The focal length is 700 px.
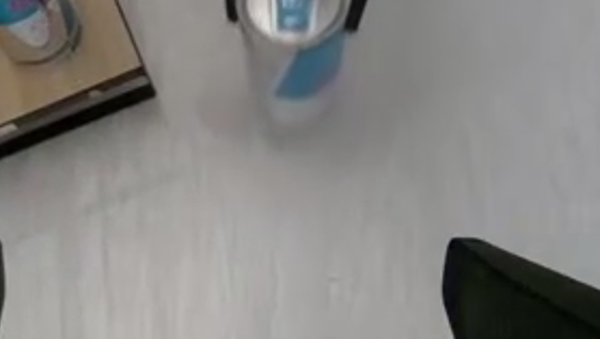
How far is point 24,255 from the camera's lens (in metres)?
0.436

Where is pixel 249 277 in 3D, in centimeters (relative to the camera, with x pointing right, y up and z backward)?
(-3.3, -6.7, -44.0)

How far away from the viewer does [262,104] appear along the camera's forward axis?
47.4cm

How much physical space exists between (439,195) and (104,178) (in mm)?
214

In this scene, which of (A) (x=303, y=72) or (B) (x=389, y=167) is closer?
(A) (x=303, y=72)

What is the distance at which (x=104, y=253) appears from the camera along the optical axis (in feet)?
1.443

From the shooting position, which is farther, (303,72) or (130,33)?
(130,33)

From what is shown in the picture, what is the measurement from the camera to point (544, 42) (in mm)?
494

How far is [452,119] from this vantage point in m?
0.476

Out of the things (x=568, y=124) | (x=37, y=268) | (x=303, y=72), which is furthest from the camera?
(x=568, y=124)

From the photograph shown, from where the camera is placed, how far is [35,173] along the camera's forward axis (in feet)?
1.486

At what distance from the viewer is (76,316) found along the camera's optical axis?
42.7 centimetres

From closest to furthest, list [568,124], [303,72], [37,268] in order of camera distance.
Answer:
[303,72] → [37,268] → [568,124]

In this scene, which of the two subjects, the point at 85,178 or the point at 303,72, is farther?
the point at 85,178

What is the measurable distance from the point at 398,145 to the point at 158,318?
18.8 cm

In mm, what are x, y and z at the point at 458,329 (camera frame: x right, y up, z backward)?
(22, -23, -110)

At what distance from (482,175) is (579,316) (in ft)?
1.270

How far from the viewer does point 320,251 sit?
44.7cm

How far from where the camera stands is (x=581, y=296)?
9.2 centimetres

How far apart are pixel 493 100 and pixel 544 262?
0.105 metres

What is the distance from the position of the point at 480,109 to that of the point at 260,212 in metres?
0.156

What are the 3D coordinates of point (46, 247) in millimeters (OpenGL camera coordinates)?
(-166, -52, -439)

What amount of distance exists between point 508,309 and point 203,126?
385 mm
